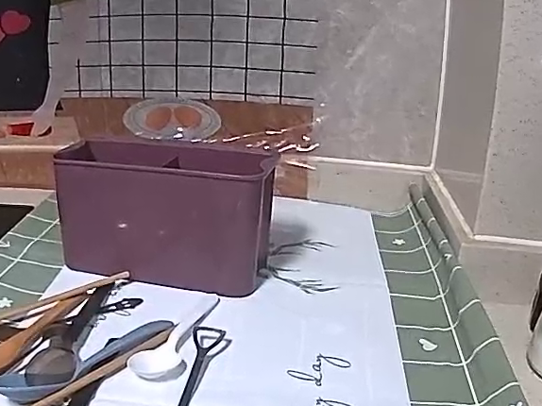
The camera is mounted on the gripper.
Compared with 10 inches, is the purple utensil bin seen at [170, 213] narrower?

yes

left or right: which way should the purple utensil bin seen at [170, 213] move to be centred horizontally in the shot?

right

